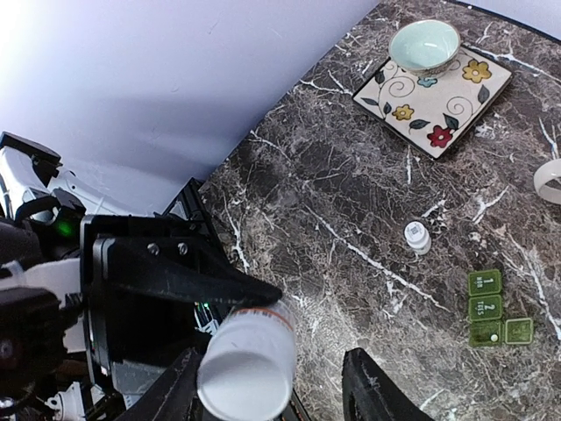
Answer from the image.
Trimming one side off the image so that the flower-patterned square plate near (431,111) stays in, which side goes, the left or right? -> left
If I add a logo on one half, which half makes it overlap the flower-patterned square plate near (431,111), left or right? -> right
